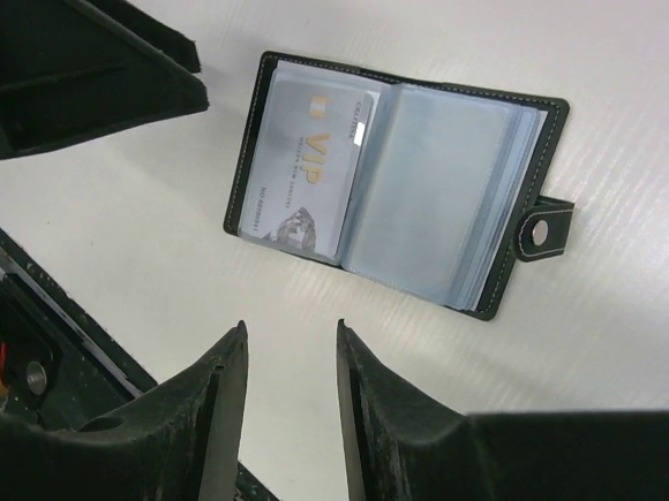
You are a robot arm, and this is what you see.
- Figure out the length of the pale silver-grey credit card.
- Best guess, 10 cm.
- What's the depth of the pale silver-grey credit card in this frame?
- Depth: 25 cm.
- Camera distance of the wallet?
- Depth: 23 cm.
- I want to know how far the pale silver-grey credit card at pixel (315,118) is from the wallet at pixel (403,183).
- 6 cm
